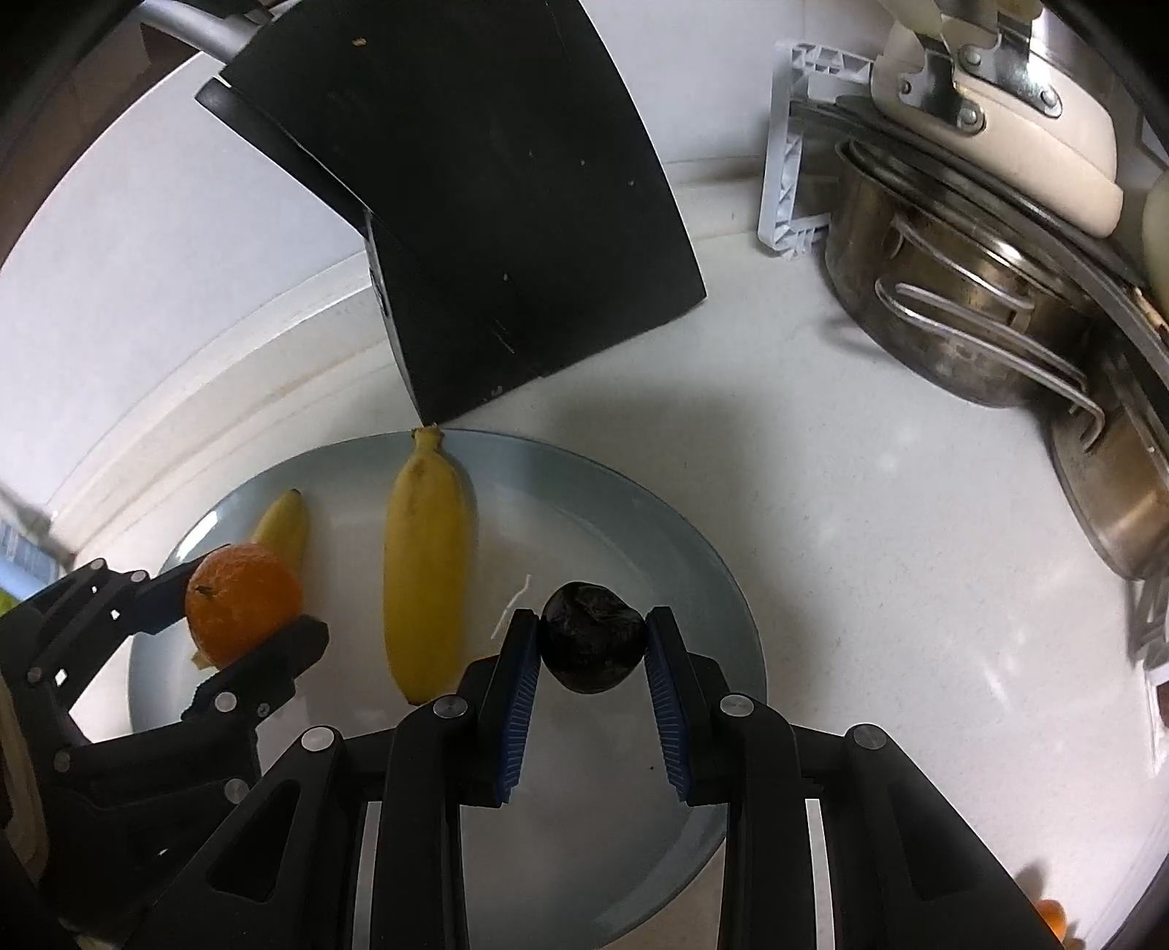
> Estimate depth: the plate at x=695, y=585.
0.144 m
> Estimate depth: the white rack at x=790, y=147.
0.191 m
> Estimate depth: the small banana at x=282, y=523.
0.168 m
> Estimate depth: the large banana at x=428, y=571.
0.147 m
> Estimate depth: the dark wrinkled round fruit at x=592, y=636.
0.107 m
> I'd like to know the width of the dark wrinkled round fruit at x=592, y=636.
0.028 m
